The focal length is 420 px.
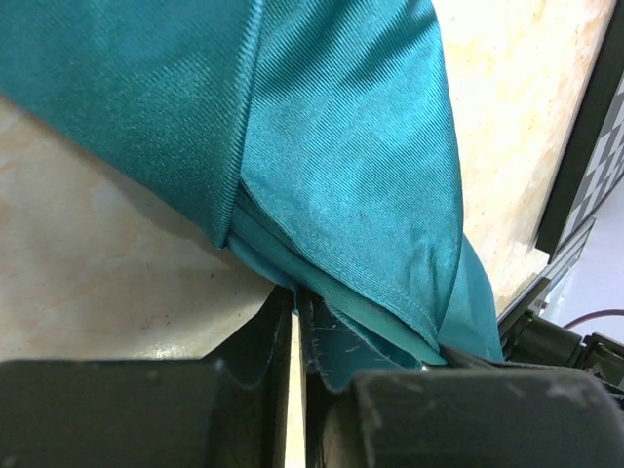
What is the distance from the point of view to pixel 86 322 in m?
0.099

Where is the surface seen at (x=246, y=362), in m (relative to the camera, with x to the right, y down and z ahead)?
(-0.012, 0.024, 0.077)

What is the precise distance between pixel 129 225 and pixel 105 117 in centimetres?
2.8

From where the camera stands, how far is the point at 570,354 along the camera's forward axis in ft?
1.443

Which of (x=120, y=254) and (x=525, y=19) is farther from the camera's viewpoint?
(x=525, y=19)

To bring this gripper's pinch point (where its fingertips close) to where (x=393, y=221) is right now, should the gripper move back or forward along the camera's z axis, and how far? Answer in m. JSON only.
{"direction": "forward", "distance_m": 0.023}

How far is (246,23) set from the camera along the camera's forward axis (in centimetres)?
8.8

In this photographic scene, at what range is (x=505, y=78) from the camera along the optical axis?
0.225 m

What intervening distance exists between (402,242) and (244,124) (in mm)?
103

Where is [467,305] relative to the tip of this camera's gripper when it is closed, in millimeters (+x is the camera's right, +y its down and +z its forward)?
(92, 20, 86)

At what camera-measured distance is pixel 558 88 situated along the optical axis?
0.969 ft

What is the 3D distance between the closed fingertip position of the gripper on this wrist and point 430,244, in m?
0.077

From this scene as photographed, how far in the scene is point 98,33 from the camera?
0.074 metres

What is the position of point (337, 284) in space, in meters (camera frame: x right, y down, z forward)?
(0.009, 0.017, 0.145)

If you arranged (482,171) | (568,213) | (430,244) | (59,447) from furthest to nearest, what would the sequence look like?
(568,213) > (482,171) > (430,244) > (59,447)

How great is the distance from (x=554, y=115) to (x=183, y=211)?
30.9 cm

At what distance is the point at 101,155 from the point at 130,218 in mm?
19

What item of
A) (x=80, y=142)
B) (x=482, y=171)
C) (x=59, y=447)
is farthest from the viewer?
(x=482, y=171)

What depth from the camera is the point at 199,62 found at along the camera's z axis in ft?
0.281

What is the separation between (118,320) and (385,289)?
0.101 m

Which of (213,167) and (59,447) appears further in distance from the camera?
(213,167)

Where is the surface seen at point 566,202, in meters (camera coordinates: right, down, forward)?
(0.229, -0.029, 0.386)

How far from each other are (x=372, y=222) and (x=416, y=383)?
0.415 feet

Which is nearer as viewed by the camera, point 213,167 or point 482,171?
point 213,167

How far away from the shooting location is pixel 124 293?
104mm

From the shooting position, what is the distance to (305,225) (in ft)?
0.440

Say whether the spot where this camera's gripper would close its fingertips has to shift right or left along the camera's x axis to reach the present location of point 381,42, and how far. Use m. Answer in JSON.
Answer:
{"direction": "right", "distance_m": 0.029}
